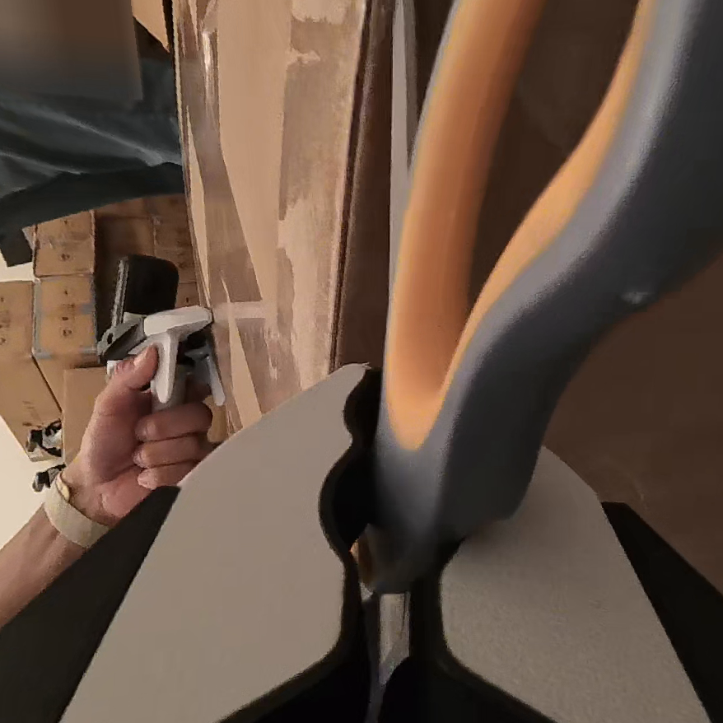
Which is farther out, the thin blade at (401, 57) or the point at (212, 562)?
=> thin blade at (401, 57)
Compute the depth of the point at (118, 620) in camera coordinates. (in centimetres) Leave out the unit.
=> 7.3
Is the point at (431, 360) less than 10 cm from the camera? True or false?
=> True
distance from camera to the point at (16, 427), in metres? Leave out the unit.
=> 2.662
